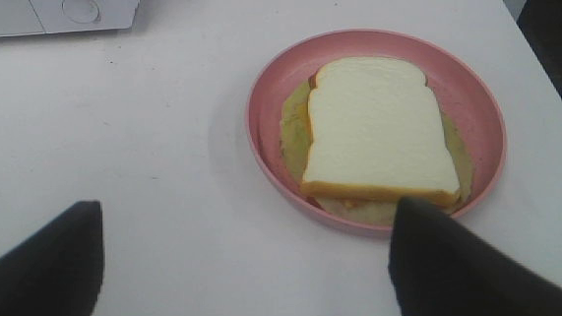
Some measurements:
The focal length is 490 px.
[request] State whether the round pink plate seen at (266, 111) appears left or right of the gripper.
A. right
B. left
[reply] A
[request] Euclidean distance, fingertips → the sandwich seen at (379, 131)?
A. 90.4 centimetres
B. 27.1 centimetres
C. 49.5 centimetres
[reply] B
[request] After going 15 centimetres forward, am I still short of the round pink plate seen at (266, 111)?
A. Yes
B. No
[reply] A
